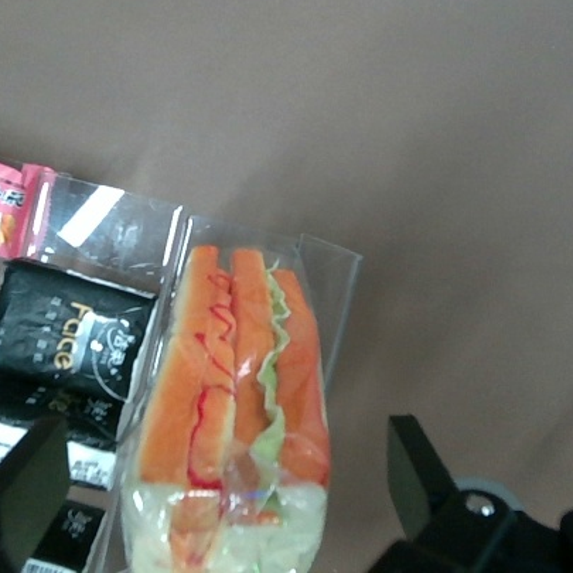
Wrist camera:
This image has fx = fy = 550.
Question: My fingers need to get to the sandwich at (234,402). Left or right, up or down, forward or back, by how much each? Tell me briefly.
Answer: Estimate: 0.1 cm to the right, 0.9 cm up and 0.8 cm back.

